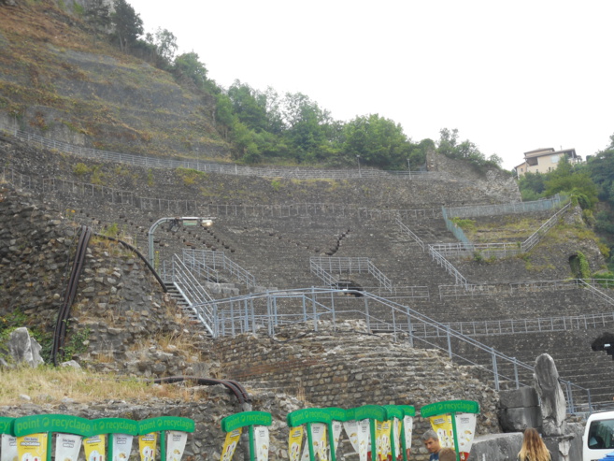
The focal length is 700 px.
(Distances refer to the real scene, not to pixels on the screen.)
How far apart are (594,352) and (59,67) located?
122 ft

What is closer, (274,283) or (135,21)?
(274,283)

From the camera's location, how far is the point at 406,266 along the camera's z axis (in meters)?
30.7

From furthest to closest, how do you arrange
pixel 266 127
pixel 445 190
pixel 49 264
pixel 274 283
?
pixel 266 127
pixel 445 190
pixel 274 283
pixel 49 264

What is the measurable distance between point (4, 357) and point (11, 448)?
5841mm

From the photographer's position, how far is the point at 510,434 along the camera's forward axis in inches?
460

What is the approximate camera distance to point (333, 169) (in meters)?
49.5

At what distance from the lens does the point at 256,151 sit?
162ft

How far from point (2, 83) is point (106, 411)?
35.6 meters

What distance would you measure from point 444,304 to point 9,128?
25416 mm

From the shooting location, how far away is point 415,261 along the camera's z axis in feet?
103

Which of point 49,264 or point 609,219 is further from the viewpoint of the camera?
point 609,219

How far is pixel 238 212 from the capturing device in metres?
36.0

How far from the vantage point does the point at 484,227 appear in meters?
37.0

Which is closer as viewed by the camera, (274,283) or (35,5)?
(274,283)

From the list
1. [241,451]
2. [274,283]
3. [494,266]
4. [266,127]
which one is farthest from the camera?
[266,127]

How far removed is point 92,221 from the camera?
2608 centimetres

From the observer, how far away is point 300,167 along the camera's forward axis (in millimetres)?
49031

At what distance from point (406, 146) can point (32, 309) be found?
38466 mm

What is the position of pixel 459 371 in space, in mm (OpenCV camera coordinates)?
(3068, 2842, 14195)

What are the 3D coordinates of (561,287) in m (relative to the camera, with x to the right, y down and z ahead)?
(10.36, 2.32, 28.72)

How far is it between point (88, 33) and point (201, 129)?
1284 centimetres

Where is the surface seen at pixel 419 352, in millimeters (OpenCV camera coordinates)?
(2313, 2525, 14539)
